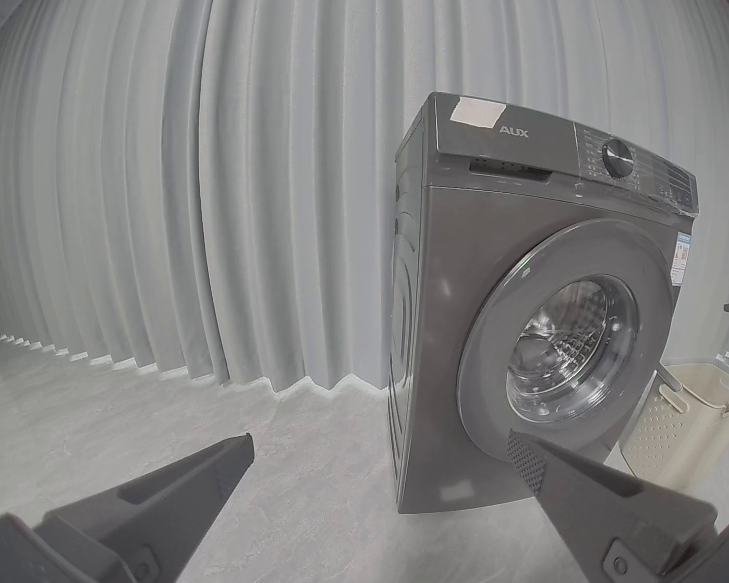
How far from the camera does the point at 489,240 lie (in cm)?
34.0

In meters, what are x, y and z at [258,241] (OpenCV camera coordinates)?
(-0.346, -0.165, 0.850)

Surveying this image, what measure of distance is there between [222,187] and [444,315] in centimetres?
84.2

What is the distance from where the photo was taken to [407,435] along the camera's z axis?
1.482 feet

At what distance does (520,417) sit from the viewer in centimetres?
43.3

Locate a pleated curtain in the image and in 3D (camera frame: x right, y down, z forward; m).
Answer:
(188, 195), at (-0.586, -0.323, 0.788)

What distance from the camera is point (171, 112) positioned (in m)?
0.73

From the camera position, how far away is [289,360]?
1.02 meters

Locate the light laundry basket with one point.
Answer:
[689,414]

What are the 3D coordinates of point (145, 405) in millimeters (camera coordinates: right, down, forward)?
(-889, 451, 863)

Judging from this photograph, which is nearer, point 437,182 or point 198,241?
point 437,182

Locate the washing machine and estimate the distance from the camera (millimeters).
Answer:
(501, 246), 342 millimeters

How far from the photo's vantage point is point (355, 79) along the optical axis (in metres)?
0.73

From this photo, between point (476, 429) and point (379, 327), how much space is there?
561 mm

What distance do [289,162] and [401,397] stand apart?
773 mm

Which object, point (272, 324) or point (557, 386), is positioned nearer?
point (557, 386)

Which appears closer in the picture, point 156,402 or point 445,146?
point 445,146

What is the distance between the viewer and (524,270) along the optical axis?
1.149 feet

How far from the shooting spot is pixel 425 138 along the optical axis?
0.32 m

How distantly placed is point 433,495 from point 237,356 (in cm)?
84.7
